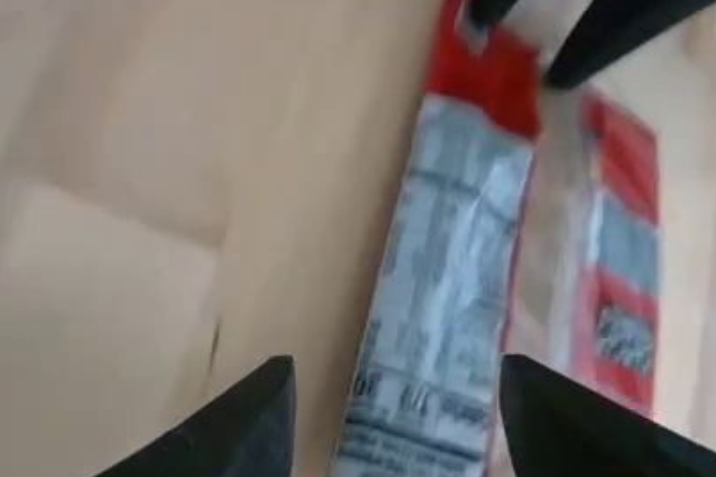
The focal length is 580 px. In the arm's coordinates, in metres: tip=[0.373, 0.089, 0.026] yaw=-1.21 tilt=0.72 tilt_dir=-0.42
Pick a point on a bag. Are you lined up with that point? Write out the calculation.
Bag: pixel (435, 326)
Going straight down, the gripper lands at: (313, 369)
Gap right in the picture: about 0.032 m
Gap up in the picture: about 0.011 m
Picture right, in the arm's axes = (cos(yaw), sin(yaw)) = (cos(-1.21), sin(-1.21)) = (0.353, -0.936)
Picture up, in the arm's axes = (-sin(yaw), cos(yaw)) = (0.936, 0.353)
Move = gap right * picture right + gap up * picture up = 0.032 * (0.353, -0.936) + 0.011 * (0.936, 0.353) = (0.022, -0.026) m
New position = tip + move = (0.373, 0.089) + (0.022, -0.026) = (0.395, 0.063) m
Length of the move = sqrt(0.022^2 + (-0.026)^2) = 0.034 m
Lined up (within 0.02 m)? 0.034 >= 0.02, so no
